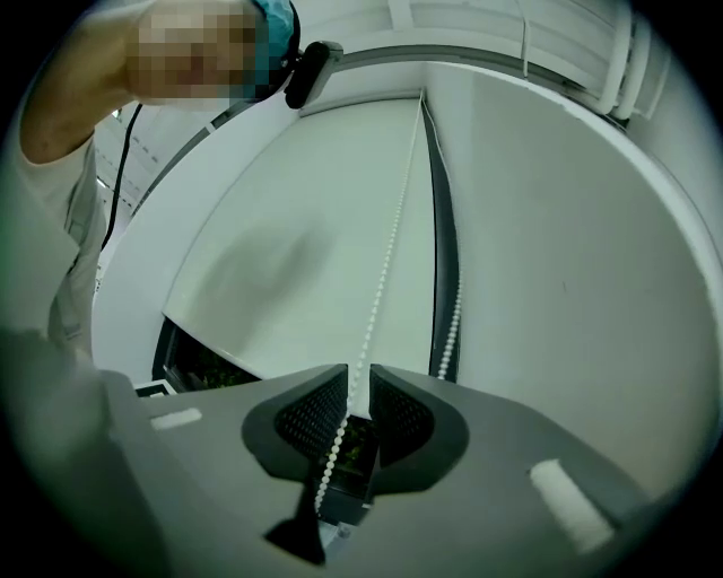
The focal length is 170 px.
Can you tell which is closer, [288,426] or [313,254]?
[288,426]

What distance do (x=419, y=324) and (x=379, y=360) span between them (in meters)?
0.072

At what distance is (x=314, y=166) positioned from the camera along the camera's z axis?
0.383m

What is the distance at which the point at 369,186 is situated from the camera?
1.060ft

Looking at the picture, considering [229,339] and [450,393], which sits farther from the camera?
[229,339]

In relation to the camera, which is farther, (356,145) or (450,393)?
(356,145)

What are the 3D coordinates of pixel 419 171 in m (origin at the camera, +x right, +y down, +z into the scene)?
(0.124, -0.253, 0.326)

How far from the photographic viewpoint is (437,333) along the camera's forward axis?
215mm

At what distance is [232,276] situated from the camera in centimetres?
28.5

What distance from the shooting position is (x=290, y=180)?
37.3 centimetres

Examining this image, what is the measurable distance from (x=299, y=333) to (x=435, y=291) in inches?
8.13

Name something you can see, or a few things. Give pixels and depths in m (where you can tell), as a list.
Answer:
- window [203, 356]
- blind [294, 260]: 0.278 m
- chain [386, 261]

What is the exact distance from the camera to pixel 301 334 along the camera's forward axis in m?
0.232

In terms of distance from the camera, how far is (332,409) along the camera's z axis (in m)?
0.088

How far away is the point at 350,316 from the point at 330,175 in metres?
0.332

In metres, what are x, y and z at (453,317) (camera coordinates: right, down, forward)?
(0.124, 0.044, 0.217)

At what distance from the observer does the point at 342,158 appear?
381 millimetres

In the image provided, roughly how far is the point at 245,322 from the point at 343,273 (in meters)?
0.184
